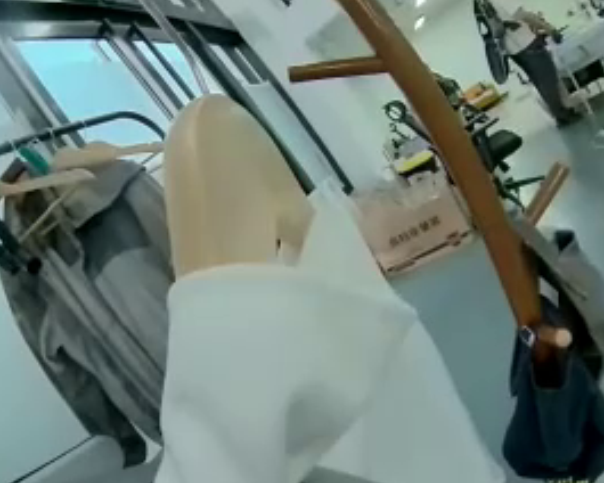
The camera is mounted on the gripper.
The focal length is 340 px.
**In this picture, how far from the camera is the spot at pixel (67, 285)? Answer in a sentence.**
Along the camera's viewing axis, the spot at pixel (67, 285) is 0.60 metres out.

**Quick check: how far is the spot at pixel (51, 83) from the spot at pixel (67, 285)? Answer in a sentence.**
The direct distance between the spot at pixel (51, 83) and the spot at pixel (67, 285) works out to 1.12 metres.

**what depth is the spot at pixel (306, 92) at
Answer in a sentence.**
From the look of it, the spot at pixel (306, 92) is 3.32 metres from the camera.

